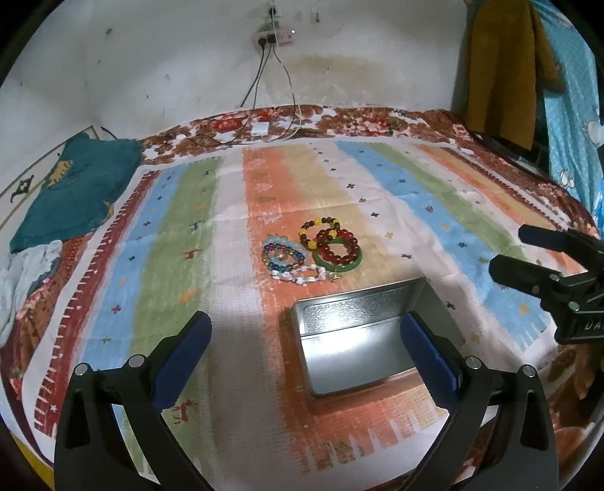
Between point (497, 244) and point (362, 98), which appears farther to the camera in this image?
point (362, 98)

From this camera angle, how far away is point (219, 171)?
0.58m

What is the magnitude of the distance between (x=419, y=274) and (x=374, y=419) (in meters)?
0.21

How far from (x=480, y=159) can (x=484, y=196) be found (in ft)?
1.57

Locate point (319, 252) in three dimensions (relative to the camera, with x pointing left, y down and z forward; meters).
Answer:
(-0.021, 0.004, 0.347)

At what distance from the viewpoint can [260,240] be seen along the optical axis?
370 millimetres

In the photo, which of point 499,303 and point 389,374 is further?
point 499,303

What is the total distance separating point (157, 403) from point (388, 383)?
0.16 m

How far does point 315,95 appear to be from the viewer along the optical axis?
939 millimetres

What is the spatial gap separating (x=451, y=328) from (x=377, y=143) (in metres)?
0.77

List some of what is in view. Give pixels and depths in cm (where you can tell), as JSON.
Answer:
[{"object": "bracelets", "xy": [322, 260]}, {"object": "open tin", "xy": [372, 342], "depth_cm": 23.6}]

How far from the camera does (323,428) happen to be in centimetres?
16.5

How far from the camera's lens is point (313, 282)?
1.005ft

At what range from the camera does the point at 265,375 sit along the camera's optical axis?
0.683ft

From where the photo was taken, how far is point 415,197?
0.47m

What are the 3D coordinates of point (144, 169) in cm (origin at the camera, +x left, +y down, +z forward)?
(56.6, -28.1, 63.6)

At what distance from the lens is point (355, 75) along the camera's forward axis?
891 mm

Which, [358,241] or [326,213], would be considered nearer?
[358,241]
